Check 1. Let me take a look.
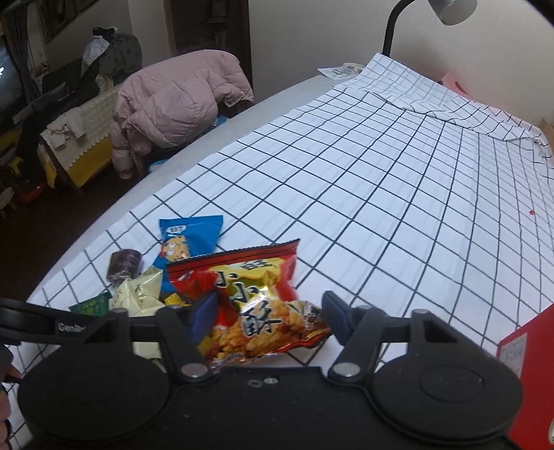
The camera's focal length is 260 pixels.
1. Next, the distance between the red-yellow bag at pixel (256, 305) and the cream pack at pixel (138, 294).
0.102 metres
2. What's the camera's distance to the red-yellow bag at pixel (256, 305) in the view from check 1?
0.133 metres
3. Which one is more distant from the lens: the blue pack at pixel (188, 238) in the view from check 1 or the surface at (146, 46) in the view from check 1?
The surface at (146, 46) in the view from check 1
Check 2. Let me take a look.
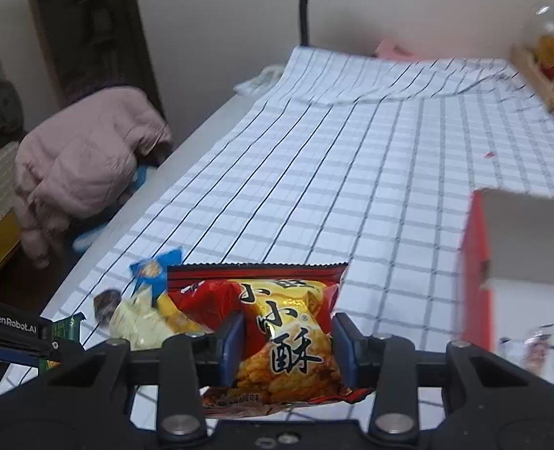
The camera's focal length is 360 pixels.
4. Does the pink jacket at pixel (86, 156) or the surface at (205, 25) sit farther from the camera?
The surface at (205, 25)
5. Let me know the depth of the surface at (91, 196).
0.955 metres
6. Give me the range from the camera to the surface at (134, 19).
2.339 metres
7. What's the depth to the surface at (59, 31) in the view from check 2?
2.538 metres
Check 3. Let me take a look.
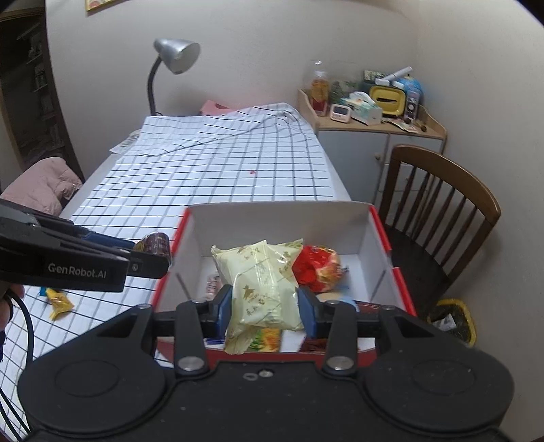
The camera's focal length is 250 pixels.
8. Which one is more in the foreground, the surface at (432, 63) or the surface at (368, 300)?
The surface at (368, 300)
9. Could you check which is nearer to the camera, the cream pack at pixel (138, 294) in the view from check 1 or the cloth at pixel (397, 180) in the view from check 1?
The cream pack
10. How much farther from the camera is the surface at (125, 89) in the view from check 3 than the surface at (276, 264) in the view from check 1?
0.788 metres
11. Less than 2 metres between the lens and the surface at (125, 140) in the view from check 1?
Yes
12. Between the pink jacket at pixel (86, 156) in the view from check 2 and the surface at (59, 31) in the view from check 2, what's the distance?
2.661 metres
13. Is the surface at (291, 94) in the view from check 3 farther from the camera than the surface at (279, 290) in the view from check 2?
Yes
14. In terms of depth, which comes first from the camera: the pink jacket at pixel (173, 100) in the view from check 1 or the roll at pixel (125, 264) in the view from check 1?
The roll
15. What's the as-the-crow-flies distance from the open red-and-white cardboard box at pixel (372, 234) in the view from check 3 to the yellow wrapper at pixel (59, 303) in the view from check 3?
0.534 metres
